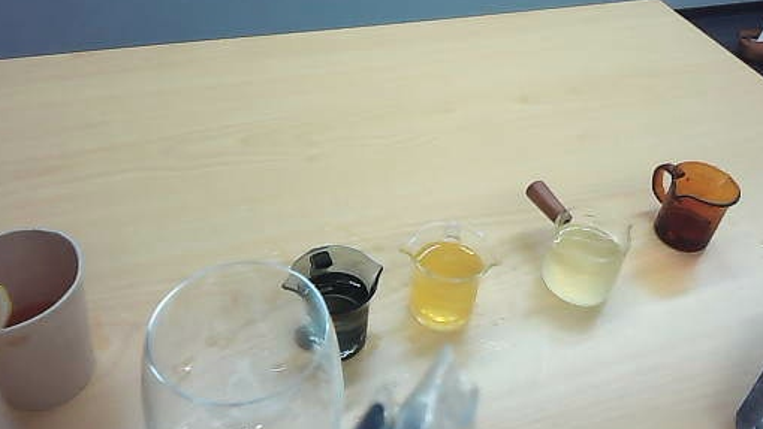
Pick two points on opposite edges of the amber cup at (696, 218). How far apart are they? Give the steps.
True span ≈ 8.0 cm
Edges: (696, 162), (696, 251)
Span in pixels = 251 - 162 = 89 px
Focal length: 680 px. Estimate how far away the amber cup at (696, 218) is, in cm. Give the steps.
Distance = focal length × true span / span in pixels = 680 × 8.0 / 89 = 61.1 cm
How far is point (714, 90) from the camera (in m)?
0.838
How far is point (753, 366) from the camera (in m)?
0.519
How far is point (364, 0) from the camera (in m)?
2.013
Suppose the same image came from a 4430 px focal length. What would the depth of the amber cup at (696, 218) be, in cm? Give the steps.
Distance = focal length × true span / span in pixels = 4430 × 8.0 / 89 = 398.2 cm
